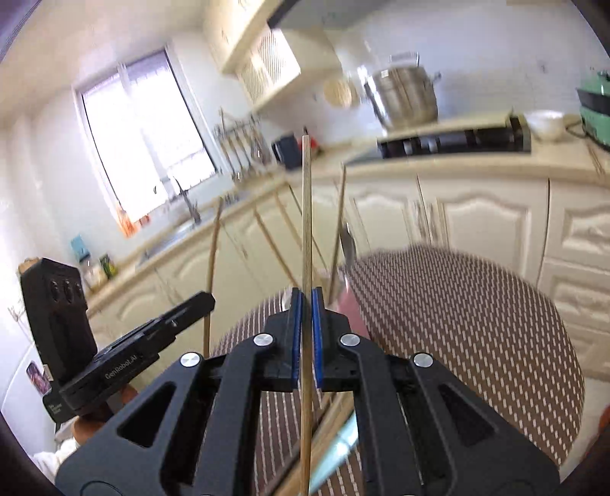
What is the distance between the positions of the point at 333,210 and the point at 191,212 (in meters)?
0.940

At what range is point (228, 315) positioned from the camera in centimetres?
121.7

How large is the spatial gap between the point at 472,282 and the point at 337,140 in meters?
1.541

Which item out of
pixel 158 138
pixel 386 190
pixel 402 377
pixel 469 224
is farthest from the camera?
pixel 158 138

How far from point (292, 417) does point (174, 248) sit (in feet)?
3.413

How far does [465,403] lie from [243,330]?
1.415 feet

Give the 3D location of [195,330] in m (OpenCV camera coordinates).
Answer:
(-0.610, 0.519, 1.111)

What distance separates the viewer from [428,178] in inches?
23.81

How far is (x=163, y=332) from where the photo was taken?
0.432 feet

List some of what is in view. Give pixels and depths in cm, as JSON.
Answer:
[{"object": "dotted table", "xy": [458, 305], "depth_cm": 27.0}]

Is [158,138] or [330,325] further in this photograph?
[158,138]

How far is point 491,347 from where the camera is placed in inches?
7.46

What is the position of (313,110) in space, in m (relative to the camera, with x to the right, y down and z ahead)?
(0.057, -0.945, 1.607)

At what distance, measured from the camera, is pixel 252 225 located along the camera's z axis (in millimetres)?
1240

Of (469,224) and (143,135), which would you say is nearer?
(469,224)

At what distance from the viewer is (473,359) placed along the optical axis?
192mm

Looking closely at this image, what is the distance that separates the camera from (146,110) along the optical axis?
1326mm

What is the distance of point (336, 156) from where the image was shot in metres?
1.292
